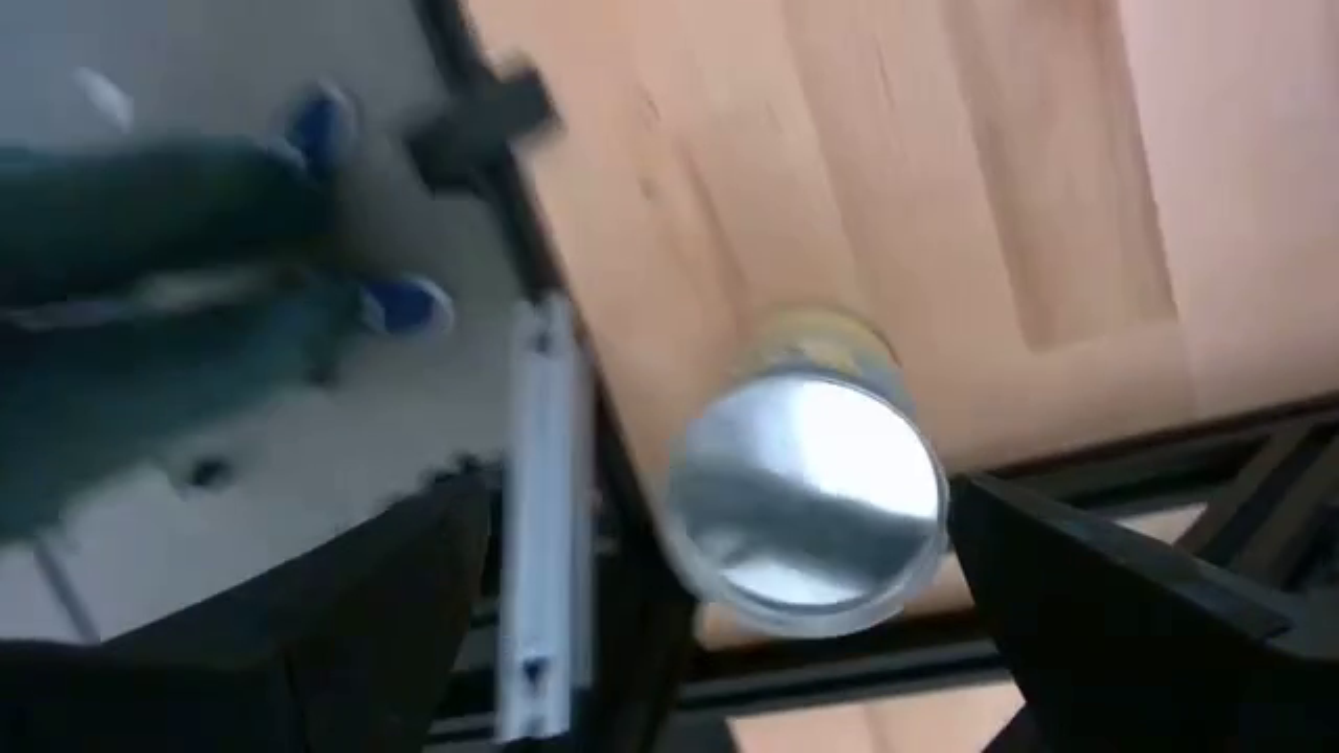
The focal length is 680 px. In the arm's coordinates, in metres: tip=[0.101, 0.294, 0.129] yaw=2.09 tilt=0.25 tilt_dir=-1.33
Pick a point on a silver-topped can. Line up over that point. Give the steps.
Silver-topped can: at (806, 498)
Where the gripper would land: (760, 403)
Error right in the picture ≈ 0.012 m
Error up in the picture ≈ -0.022 m
Picture right, in the arm's axes = (cos(yaw), sin(yaw)) = (cos(2.09), sin(2.09)) = (-0.496, 0.868)
Picture up, in the arm's axes = (-sin(yaw), cos(yaw)) = (-0.868, -0.496)
Move = error right × picture right + error up × picture up = 0.012 × (-0.496, 0.868) + (-0.022) × (-0.868, -0.496) = (0.013, 0.021) m
Target = tip + move = (0.101, 0.294) + (0.013, 0.021) = (0.114, 0.315) m
Length of the move = √(0.013² + 0.021²) = 0.025 m
Lined up already (within 0.02 m)? 0.025 ≥ 0.02, so no
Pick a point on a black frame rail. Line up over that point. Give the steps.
Black frame rail: at (611, 465)
Where the gripper would land: (760, 403)
Error right in the picture ≈ -0.067 m
Error up in the picture ≈ -0.063 m
Picture right, in the arm's axes = (cos(yaw), sin(yaw)) = (cos(2.09), sin(2.09)) = (-0.496, 0.868)
Picture up, in the arm's axes = (-sin(yaw), cos(yaw)) = (-0.868, -0.496)
Move = error right × picture right + error up × picture up = -0.067 × (-0.496, 0.868) + (-0.063) × (-0.868, -0.496) = (0.088, -0.027) m
Target = tip + move = (0.101, 0.294) + (0.088, -0.027) = (0.189, 0.267) m
Length of the move = √(0.088² + (-0.027)²) = 0.092 m
Lined up already (within 0.02 m)? 0.092 ≥ 0.02, so no
